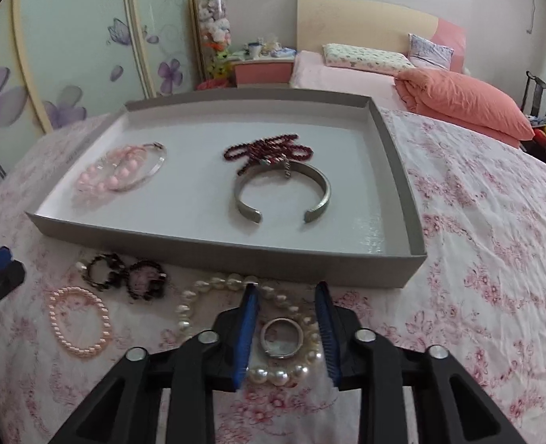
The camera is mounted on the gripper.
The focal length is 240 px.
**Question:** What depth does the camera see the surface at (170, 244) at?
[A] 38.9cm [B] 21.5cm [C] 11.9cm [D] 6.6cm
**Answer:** C

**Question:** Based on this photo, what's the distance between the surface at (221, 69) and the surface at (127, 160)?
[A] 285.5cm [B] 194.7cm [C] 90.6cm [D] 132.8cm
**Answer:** B

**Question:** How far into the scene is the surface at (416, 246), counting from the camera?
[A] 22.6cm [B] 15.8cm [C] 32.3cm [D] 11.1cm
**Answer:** D

